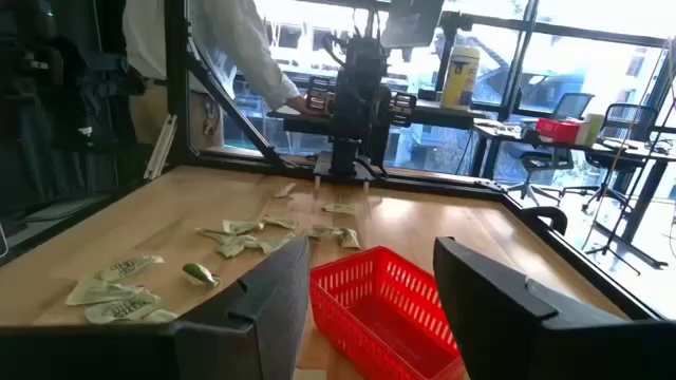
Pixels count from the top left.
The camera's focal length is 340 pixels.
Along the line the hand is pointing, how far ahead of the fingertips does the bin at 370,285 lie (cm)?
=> approximately 22.9cm
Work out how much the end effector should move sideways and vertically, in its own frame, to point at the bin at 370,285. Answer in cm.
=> right 1.8cm and down 18.0cm
